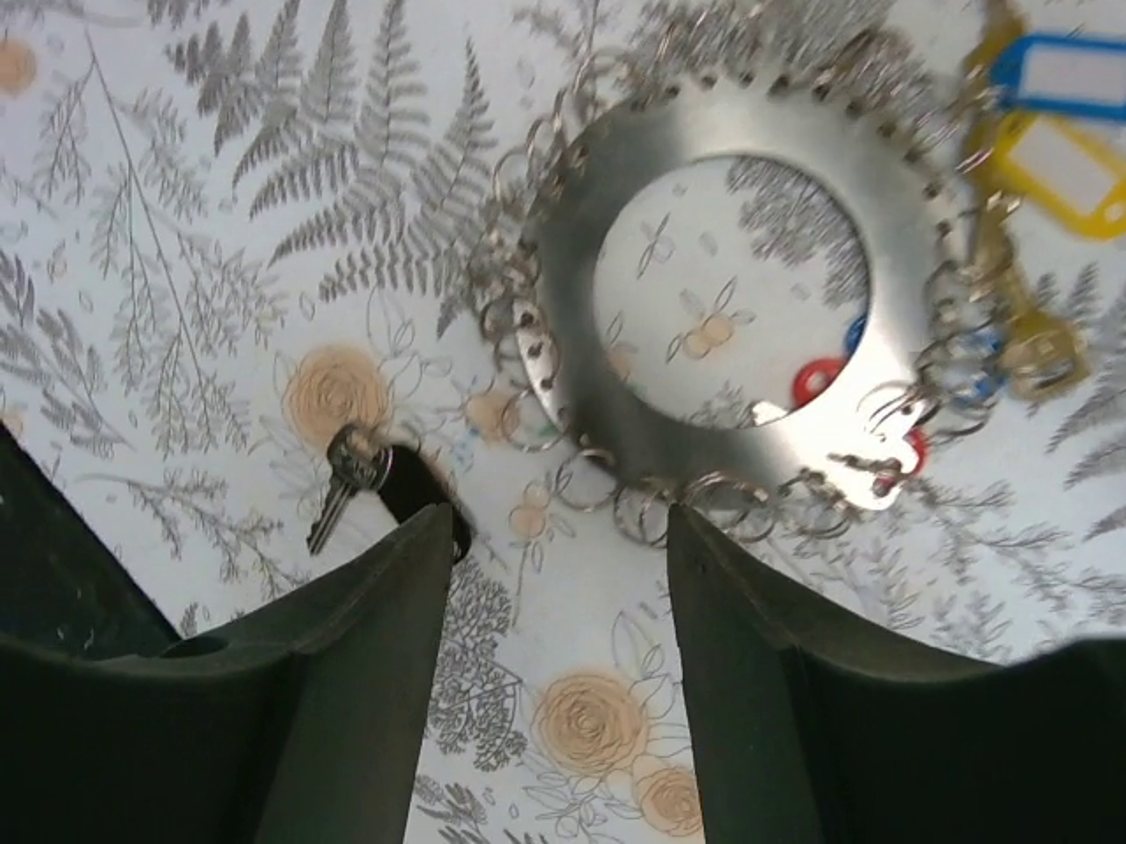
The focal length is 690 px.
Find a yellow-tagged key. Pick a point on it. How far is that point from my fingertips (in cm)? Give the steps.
Where the fingertips would meet: at (557, 518), depth ≈ 14.9 cm
Yellow-tagged key: at (1045, 159), depth ≈ 20.3 cm
Ahead = object depth − fingertip depth = 20.3 − 14.9 = 5.4 cm
Right of the fingertips ≈ 14.5 cm
Down from the fingertips ≈ -10.0 cm
Distance = √(ahead² + right² + down²) = √(5.4² + 14.5² + (-10.0)²) = 18.4 cm
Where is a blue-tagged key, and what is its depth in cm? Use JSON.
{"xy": [1061, 74], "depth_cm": 20.0}
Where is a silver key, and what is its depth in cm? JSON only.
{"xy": [361, 452], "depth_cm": 24.7}
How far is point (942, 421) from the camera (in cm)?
21.6
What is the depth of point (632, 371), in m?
0.231
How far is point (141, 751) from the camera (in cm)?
4.7
